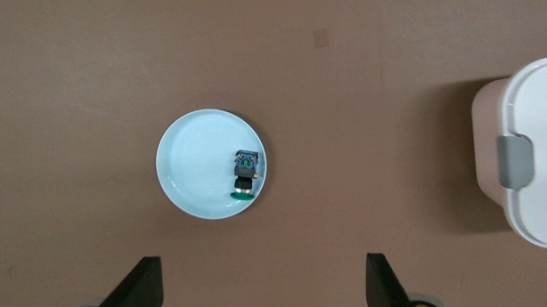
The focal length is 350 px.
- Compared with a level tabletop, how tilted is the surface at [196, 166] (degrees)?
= 1
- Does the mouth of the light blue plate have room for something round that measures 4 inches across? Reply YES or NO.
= YES
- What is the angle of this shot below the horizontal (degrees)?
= 79
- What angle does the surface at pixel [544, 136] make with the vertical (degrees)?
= 88
